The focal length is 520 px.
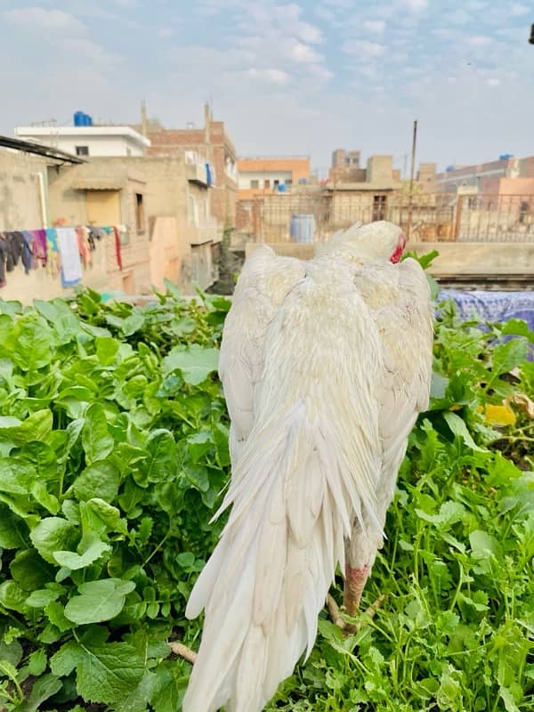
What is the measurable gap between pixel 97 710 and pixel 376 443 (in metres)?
1.09

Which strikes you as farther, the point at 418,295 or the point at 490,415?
the point at 490,415

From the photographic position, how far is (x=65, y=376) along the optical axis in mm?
2148

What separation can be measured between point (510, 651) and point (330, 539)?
729 mm

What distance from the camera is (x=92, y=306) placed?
328 centimetres

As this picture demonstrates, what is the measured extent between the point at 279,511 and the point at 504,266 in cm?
935

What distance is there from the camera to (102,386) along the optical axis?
226 centimetres

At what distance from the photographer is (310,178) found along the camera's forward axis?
44125 millimetres

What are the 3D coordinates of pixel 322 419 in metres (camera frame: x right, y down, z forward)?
(0.14, 0.16, 1.26)

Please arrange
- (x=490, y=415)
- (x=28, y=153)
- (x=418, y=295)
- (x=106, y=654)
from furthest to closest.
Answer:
(x=28, y=153)
(x=490, y=415)
(x=418, y=295)
(x=106, y=654)

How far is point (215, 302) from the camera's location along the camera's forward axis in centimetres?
295

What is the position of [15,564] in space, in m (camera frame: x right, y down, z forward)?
(-0.75, 0.62, 1.54)

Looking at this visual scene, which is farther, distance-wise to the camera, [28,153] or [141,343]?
[28,153]

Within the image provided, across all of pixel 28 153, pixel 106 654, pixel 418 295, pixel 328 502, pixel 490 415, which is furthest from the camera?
pixel 28 153

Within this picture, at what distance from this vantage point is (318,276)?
168cm

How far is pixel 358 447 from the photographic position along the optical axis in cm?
132

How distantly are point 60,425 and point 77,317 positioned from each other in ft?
3.79

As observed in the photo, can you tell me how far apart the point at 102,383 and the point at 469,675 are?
5.62 feet

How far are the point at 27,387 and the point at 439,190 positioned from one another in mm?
37695

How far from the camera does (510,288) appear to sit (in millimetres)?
7781

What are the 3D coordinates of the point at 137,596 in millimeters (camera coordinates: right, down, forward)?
(-409, 760, 1630)

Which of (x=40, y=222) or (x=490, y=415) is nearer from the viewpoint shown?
(x=490, y=415)

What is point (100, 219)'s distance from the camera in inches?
567
